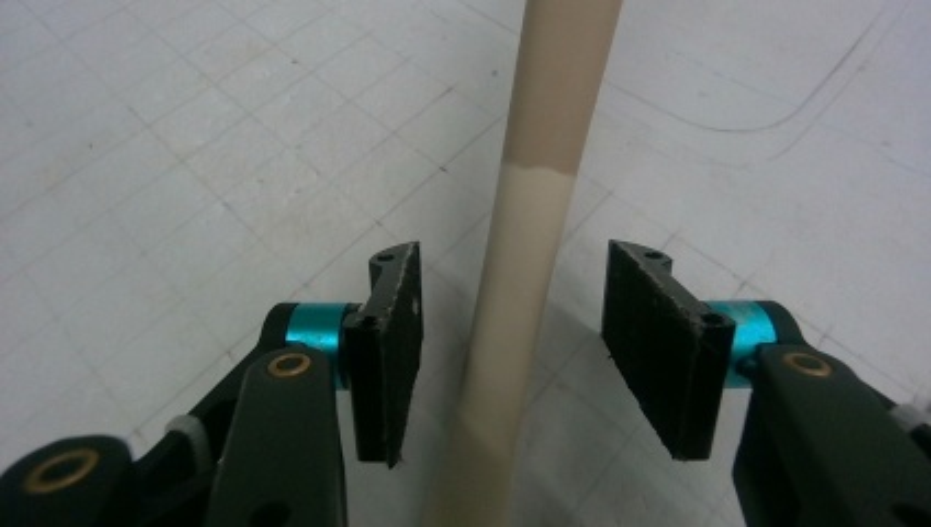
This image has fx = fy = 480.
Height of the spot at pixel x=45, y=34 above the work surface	0 millimeters.
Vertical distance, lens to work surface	105 millimeters.
